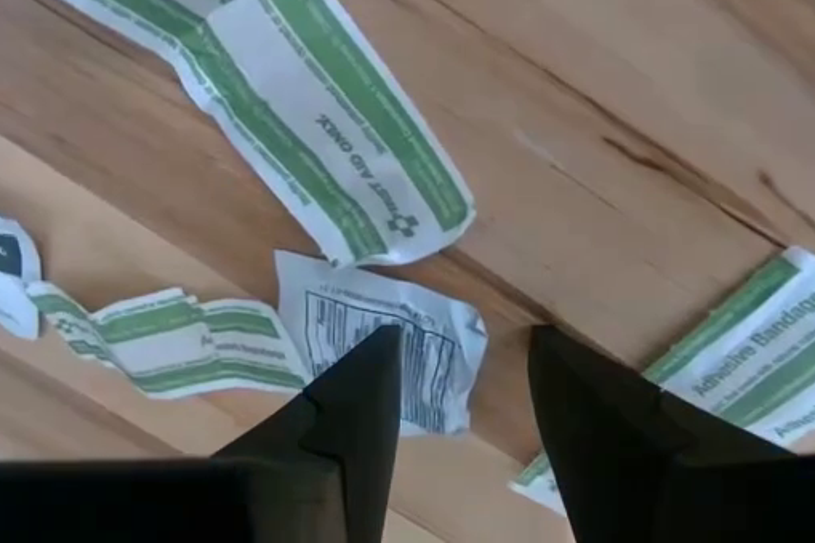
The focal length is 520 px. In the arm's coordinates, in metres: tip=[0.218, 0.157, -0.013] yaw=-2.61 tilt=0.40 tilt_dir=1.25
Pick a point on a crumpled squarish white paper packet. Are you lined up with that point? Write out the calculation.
Crumpled squarish white paper packet: at (437, 343)
Spot straight below the gripper: (474, 345)
Offset right in the picture ≈ -0.007 m
Offset up in the picture ≈ 0.000 m
Picture right, in the arm's axes = (cos(yaw), sin(yaw)) = (cos(-2.61), sin(-2.61)) = (-0.862, -0.507)
Picture up, in the arm's axes = (-sin(yaw), cos(yaw)) = (0.507, -0.862)
Move = offset right × picture right + offset up × picture up = -0.007 × (-0.862, -0.507) + 0.000 × (0.507, -0.862) = (0.006, 0.004) m
Goal = tip + move = (0.218, 0.157) + (0.006, 0.004) = (0.224, 0.161) m
Length of the move = √(0.006² + 0.004²) = 0.007 m
Lined up (within 0.02 m)? 0.007 < 0.02, so yes
